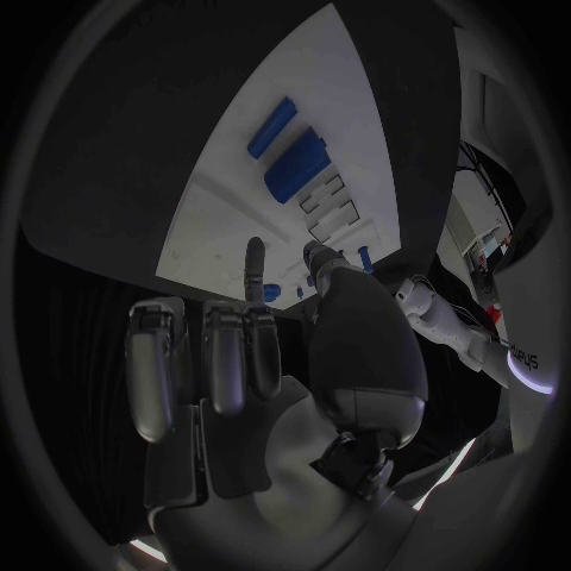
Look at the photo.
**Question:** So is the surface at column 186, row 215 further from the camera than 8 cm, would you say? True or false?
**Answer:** True

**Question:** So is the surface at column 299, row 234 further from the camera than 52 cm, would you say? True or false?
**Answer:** False

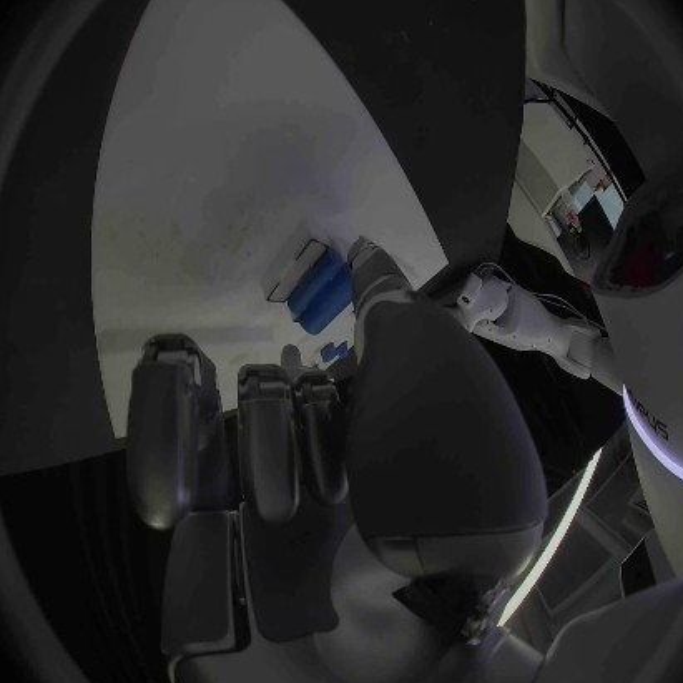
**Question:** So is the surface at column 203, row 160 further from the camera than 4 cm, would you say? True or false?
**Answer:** True

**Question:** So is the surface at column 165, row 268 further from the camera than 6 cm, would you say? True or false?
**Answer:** True

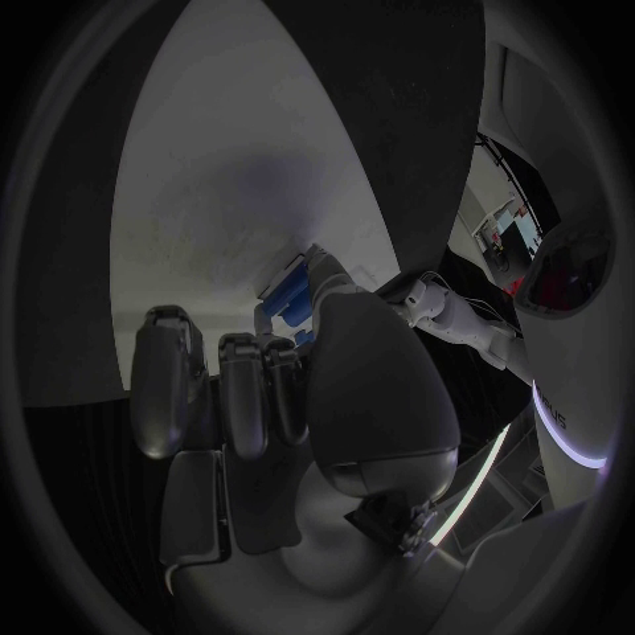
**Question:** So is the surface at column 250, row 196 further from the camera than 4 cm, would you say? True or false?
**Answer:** True

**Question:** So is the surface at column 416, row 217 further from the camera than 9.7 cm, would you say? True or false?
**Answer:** True

